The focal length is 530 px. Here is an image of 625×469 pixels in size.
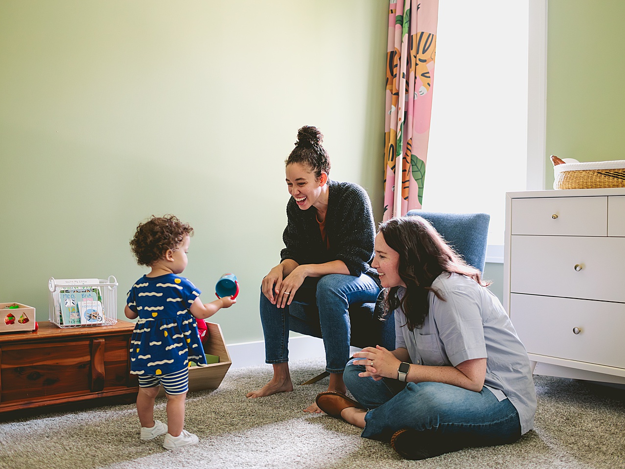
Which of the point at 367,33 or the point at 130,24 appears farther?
the point at 367,33

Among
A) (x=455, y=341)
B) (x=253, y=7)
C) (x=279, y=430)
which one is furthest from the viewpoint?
(x=253, y=7)

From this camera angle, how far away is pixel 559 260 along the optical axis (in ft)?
6.41

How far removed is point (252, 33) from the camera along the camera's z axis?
2.52 meters

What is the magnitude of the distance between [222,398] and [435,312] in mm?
907

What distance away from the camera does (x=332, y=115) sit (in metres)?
2.83

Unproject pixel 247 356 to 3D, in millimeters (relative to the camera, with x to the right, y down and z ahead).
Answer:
(-305, 574, 2510)

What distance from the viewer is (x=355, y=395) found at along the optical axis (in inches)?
64.3

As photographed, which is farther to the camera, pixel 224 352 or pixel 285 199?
pixel 285 199

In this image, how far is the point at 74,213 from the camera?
205 cm

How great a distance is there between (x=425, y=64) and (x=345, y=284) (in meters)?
1.52

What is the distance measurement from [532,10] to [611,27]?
37cm

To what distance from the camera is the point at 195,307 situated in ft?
4.80

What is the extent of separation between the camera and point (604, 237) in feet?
6.08

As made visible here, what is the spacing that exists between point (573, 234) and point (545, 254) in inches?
4.8

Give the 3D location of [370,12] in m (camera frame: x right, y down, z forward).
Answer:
(0.32, -1.23, 2.97)

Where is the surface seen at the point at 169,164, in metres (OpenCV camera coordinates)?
(-0.62, -0.30, 2.29)

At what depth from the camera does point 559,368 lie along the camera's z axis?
2109mm

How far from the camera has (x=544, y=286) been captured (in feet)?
6.50

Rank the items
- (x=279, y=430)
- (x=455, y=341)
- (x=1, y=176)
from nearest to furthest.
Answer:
(x=455, y=341) → (x=279, y=430) → (x=1, y=176)

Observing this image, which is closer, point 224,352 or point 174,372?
point 174,372

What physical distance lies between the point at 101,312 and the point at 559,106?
6.99ft

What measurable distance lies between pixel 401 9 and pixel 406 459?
244 cm
